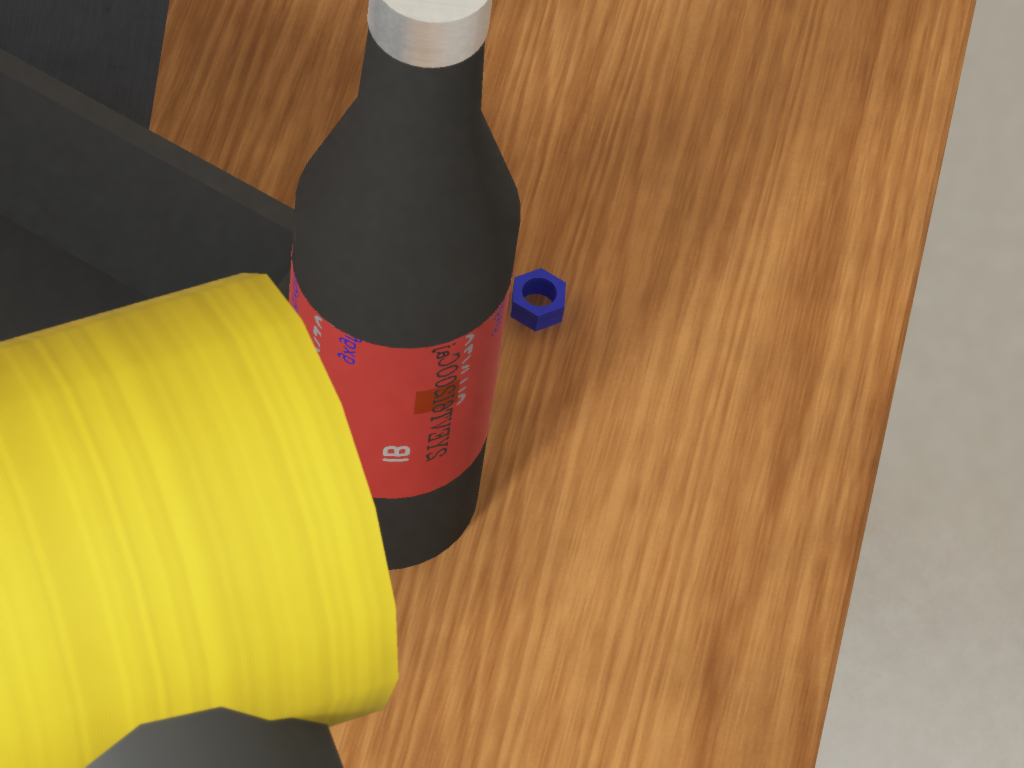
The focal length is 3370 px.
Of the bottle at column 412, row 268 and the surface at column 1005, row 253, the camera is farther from the surface at column 1005, row 253.
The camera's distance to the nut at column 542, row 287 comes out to 104.8 cm.
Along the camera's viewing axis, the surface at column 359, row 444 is 93.6 cm out.
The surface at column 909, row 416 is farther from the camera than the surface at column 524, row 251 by 89.1 cm.
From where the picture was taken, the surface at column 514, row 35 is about 110.9 cm away.
